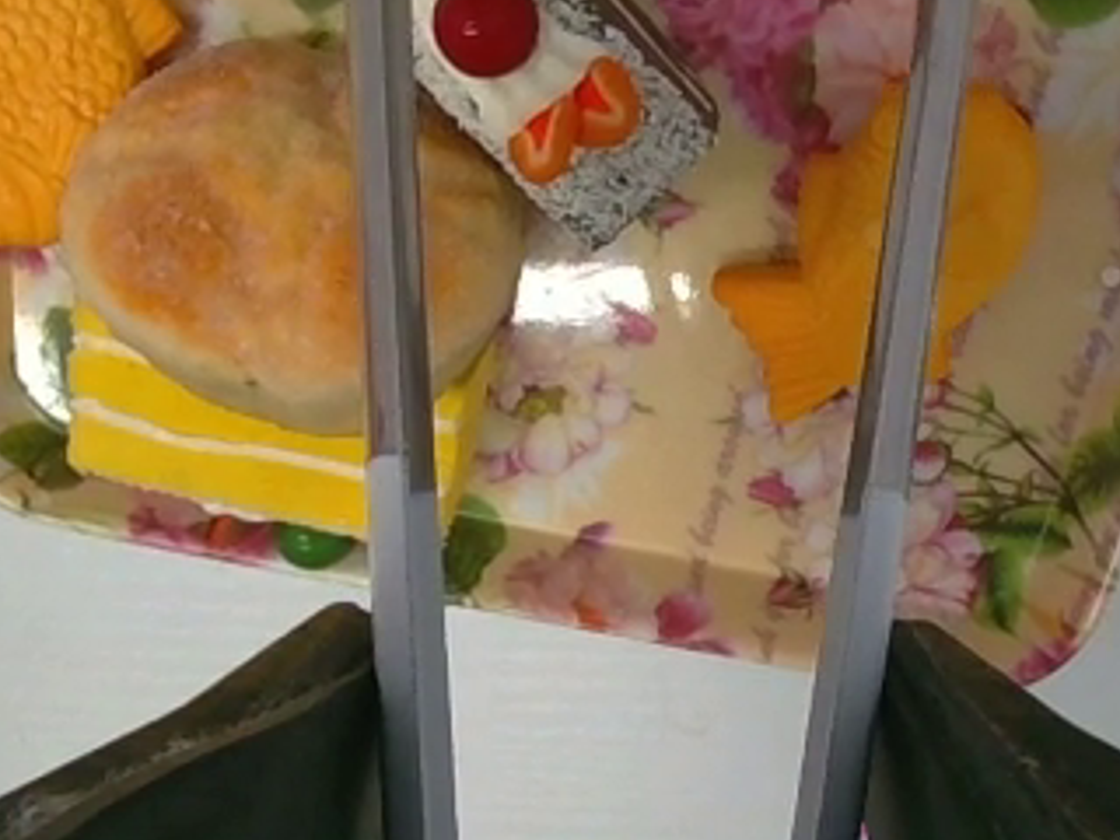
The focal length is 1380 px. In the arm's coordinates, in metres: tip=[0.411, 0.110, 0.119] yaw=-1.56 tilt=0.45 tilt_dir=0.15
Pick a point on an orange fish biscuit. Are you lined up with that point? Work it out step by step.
Orange fish biscuit: at (47, 47)
Spot straight below the gripper: (671, 333)
Offset right in the picture ≈ -0.095 m
Offset up in the picture ≈ 0.049 m
Picture right, in the arm's axes = (cos(yaw), sin(yaw)) = (cos(-1.56), sin(-1.56)) = (0.011, -1.000)
Picture up, in the arm's axes = (-sin(yaw), cos(yaw)) = (1.000, 0.011)
Move = offset right × picture right + offset up × picture up = -0.095 × (0.011, -1.000) + 0.049 × (1.000, 0.011) = (0.048, 0.096) m
Goal = tip + move = (0.411, 0.110) + (0.048, 0.096) = (0.459, 0.206) m
Distance to move = √(0.048² + 0.096²) = 0.107 m
Lined up (within 0.02 m)? 0.107 ≥ 0.02, so no
